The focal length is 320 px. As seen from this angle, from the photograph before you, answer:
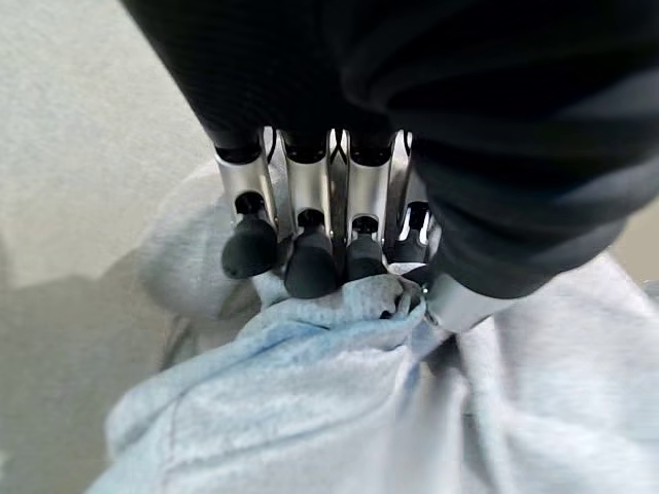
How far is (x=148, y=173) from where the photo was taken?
5.27 inches

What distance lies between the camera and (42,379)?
4.60 inches

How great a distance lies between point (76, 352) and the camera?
0.12m

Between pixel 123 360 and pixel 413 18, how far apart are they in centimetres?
14.2

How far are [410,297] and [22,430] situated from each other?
0.475ft

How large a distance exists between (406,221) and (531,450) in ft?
0.27

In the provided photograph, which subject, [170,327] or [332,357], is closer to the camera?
[332,357]

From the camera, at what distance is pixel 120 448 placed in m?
0.09

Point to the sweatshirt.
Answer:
[309,411]

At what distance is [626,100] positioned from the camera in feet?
0.14

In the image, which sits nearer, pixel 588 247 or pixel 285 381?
pixel 588 247

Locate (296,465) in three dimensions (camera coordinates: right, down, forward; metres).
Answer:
(-0.011, 0.053, 0.086)

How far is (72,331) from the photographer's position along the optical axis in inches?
4.76

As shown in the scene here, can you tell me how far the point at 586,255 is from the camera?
2.53 inches

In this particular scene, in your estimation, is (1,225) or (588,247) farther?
(1,225)

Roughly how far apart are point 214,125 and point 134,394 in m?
0.08

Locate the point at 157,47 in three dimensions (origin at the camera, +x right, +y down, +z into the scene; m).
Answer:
(-0.034, -0.041, 0.061)

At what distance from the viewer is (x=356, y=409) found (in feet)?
0.29
